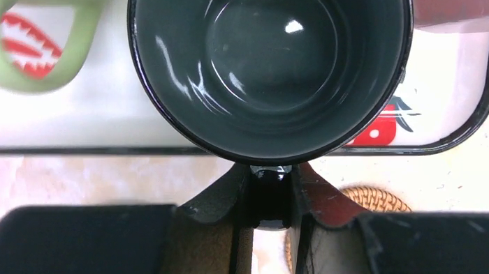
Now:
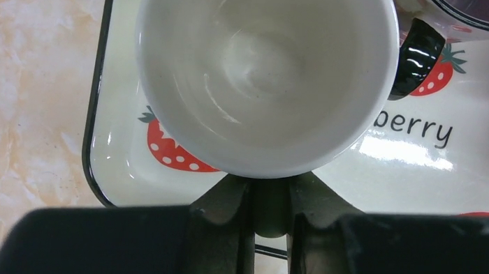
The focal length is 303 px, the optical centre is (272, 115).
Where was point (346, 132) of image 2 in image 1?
moved
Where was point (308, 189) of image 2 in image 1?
on the gripper
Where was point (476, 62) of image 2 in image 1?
out of view
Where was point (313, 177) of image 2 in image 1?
on the gripper
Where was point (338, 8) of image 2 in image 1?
out of view
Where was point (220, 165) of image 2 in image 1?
moved
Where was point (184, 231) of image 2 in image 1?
on the gripper
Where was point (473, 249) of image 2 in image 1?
on the gripper
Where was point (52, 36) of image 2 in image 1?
out of view
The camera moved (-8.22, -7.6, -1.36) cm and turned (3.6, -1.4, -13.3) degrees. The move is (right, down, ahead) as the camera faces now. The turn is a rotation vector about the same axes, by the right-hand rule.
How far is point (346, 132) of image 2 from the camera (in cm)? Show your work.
Match in image 1: it moved, so can't triangulate
Estimated depth ≈ 9.4 cm
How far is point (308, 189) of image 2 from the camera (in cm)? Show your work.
Match in image 1: it moves with the camera, so can't triangulate
Estimated depth ≈ 9.2 cm
